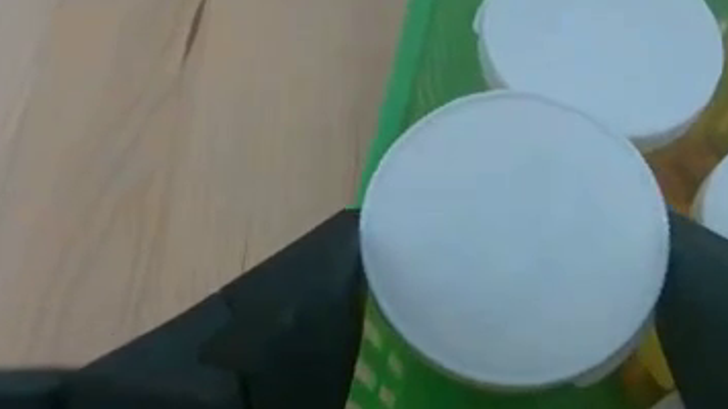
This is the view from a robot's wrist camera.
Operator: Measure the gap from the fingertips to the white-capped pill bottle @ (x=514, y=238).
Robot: roughly 1.7 cm
